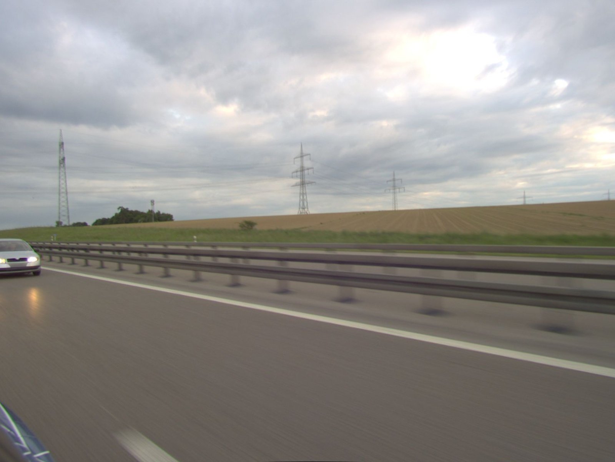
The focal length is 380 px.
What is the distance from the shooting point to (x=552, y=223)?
5599 cm

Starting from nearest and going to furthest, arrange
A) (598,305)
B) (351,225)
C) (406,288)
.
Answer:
(598,305) → (406,288) → (351,225)

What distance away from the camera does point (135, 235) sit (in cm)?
6704

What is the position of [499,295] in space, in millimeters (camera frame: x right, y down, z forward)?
(2988, 969, 5909)

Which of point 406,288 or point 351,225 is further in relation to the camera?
point 351,225

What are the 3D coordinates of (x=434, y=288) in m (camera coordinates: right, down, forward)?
(2.19, 0.96, 6.59)

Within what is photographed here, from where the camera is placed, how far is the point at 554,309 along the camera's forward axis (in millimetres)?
5716

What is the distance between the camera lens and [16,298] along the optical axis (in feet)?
31.1

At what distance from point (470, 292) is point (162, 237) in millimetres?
56191

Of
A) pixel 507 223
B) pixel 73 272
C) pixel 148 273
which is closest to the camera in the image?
pixel 148 273

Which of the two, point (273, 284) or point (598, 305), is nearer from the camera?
point (598, 305)

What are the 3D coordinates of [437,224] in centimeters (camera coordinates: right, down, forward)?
(2399, -116, 7032)

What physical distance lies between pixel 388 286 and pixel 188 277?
28.0ft

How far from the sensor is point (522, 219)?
68.3 meters

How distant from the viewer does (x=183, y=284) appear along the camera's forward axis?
1185 cm

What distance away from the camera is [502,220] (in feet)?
233

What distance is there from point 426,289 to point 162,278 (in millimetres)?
9765

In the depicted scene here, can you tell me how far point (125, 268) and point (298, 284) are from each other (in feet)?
35.1

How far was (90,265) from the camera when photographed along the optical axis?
809 inches

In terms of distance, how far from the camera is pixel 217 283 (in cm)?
1164

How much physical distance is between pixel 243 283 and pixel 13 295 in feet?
19.3

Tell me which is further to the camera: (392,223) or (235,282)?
(392,223)

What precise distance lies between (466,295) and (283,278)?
168 inches
